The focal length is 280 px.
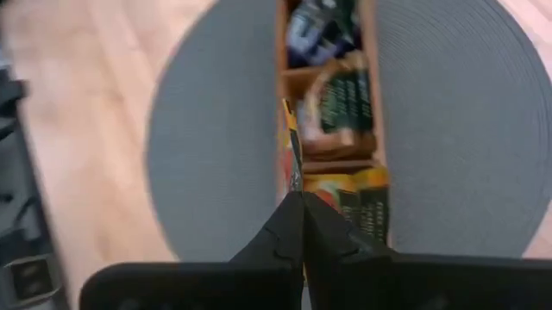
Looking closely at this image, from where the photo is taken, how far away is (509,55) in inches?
9.09

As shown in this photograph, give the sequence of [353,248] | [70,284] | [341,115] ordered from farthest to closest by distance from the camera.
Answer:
[70,284]
[341,115]
[353,248]

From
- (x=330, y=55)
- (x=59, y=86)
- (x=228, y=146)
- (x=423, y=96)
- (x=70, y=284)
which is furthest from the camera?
(x=59, y=86)

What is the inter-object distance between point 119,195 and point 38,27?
0.972 ft

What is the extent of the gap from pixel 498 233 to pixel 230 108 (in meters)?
0.256

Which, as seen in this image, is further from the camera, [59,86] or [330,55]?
[59,86]

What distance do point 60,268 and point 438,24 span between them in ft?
1.521

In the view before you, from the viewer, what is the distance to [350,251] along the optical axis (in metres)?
0.062

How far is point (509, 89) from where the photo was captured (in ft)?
0.743

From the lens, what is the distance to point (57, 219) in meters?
0.332

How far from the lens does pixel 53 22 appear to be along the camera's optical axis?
0.392 meters

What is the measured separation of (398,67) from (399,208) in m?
0.127

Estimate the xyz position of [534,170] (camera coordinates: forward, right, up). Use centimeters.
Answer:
(21.3, 20.1, -1.0)

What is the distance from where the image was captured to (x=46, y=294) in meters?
0.285

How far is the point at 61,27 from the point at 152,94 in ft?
0.651

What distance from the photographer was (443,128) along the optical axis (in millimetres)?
235

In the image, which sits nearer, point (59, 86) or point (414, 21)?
point (414, 21)

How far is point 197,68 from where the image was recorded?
0.312 m

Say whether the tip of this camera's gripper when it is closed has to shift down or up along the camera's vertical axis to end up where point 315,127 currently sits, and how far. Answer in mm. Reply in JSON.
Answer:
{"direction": "up", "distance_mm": 41}

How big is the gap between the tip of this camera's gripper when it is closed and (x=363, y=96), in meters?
0.104

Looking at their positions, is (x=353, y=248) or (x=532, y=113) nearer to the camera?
(x=353, y=248)

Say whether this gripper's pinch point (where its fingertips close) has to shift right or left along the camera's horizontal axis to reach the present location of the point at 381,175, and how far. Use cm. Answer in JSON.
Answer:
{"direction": "right", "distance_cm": 6.1}

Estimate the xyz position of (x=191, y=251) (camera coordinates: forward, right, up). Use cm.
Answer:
(27.8, -8.2, -9.5)

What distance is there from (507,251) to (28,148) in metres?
0.530

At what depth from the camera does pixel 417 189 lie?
23.3cm

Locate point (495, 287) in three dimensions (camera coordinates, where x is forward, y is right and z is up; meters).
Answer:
(0.036, 0.029, -0.017)

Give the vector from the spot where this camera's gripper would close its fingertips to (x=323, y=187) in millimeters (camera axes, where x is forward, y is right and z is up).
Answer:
(83, 23, -3)
